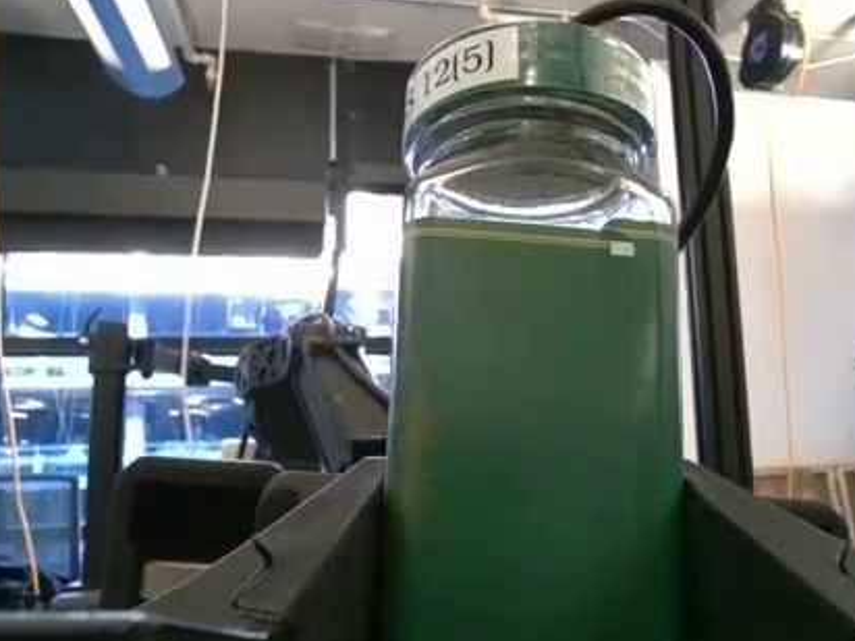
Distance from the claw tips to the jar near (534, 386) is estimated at 1.1 inches.
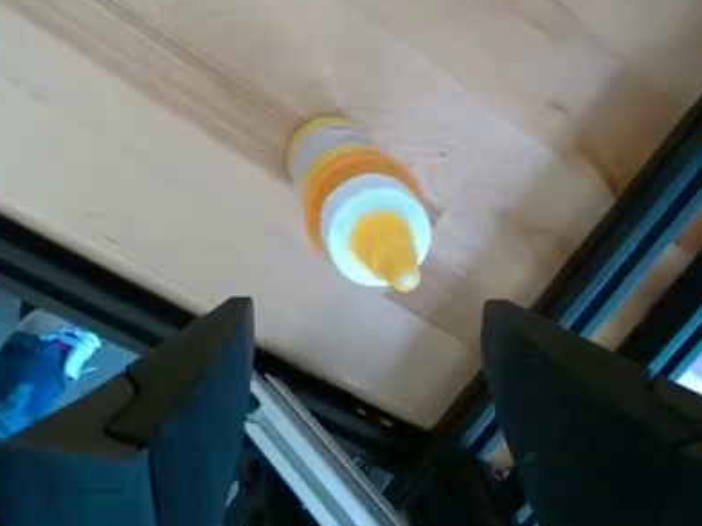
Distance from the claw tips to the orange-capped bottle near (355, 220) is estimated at 1.8 inches.
